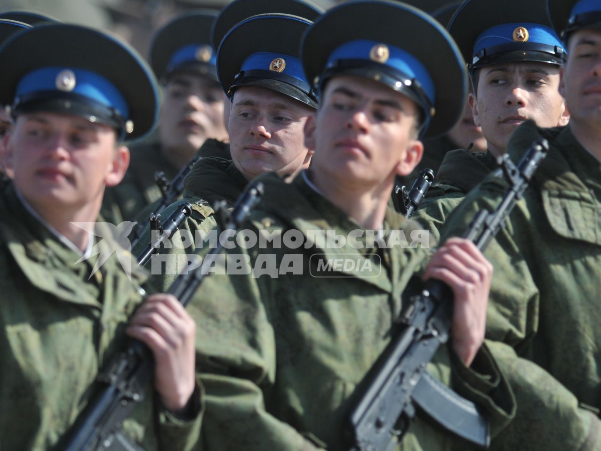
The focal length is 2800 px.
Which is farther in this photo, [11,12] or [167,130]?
[167,130]

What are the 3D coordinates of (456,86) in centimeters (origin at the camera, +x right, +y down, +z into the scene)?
(64, -57, 1150)

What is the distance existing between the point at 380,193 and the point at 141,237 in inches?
158

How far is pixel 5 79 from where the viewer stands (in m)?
10.7

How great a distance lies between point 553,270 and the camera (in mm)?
11739

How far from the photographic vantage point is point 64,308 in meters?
10.0

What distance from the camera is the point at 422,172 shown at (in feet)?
51.9

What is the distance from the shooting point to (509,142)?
488 inches

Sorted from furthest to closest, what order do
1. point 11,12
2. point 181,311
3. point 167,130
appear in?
point 167,130
point 11,12
point 181,311

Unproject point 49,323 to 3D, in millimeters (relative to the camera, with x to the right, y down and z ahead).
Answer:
(-897, 349, 9974)

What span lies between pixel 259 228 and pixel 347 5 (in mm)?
1065

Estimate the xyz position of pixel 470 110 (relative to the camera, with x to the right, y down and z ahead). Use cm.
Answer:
(111, -75, 1831)

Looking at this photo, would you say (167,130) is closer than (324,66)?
No

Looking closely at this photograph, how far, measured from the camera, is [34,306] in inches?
393

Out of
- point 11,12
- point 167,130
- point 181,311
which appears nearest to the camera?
point 181,311

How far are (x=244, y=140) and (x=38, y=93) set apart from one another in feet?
16.5

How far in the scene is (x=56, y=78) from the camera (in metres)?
10.4

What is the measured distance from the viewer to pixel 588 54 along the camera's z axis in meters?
12.2

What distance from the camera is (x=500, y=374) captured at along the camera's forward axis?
1128 cm

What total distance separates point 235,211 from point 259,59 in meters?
4.95

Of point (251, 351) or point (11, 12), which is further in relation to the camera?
point (11, 12)

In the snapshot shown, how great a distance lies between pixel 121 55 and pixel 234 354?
48.2 inches

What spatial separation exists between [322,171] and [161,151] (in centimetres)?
1276
